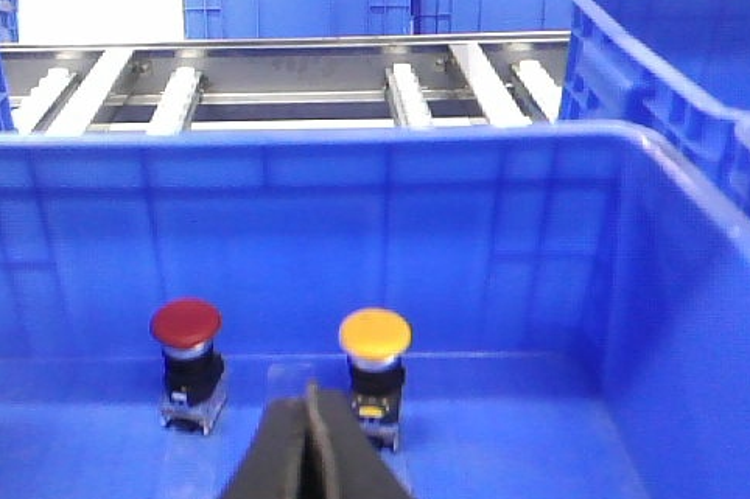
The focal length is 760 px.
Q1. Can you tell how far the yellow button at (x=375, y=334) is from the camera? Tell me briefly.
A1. 0.409 m or so.

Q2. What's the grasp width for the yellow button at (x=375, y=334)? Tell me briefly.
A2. Somewhere near 0.037 m.

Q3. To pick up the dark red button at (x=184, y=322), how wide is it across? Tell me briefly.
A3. 0.038 m or so.

